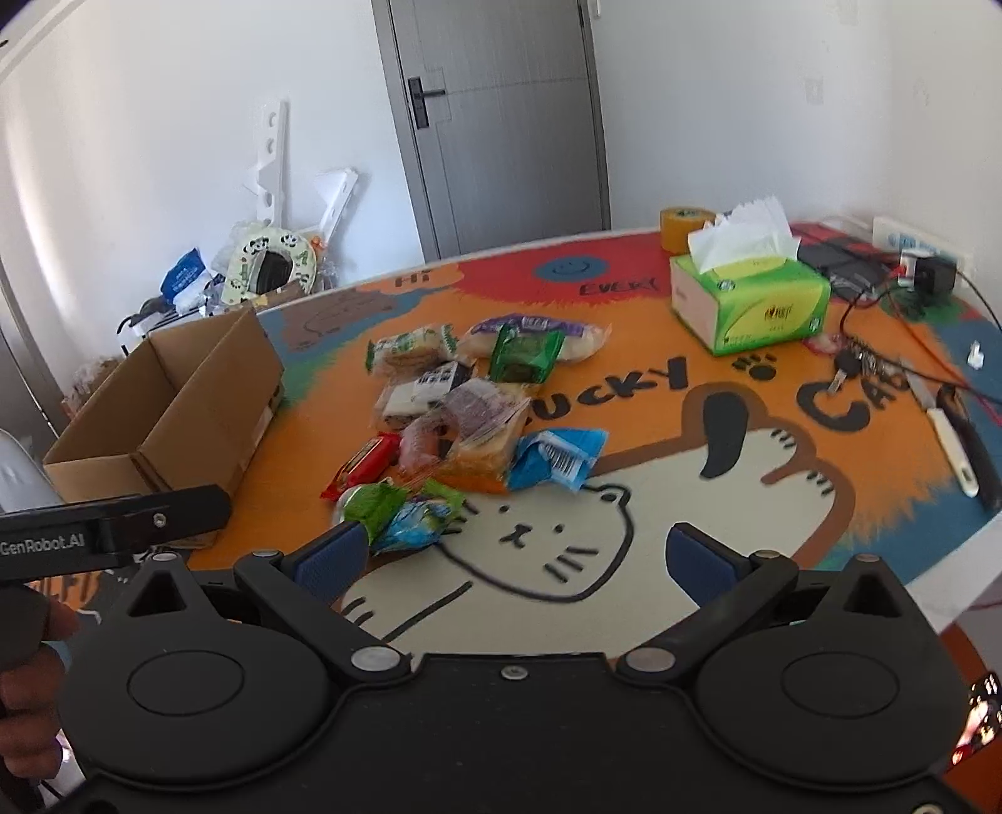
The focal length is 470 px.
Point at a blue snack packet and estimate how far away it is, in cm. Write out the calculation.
Pixel: (562, 456)
Edge pixels: (514, 459), (596, 460)
Apparent size = sqrt((596 - 514)^2 + (460 - 459)^2) = 82 px
Actual size ≈ 5.2 cm
Distance from the camera = focal length * actual size / apparent size = 470 * 5.2 / 82 = 29.8 cm
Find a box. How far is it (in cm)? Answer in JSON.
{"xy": [753, 303], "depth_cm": 34.9}
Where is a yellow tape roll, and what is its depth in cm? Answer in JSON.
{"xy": [680, 221], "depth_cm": 56.0}
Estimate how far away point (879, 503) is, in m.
0.234
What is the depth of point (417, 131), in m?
1.667
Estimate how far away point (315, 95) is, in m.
1.479
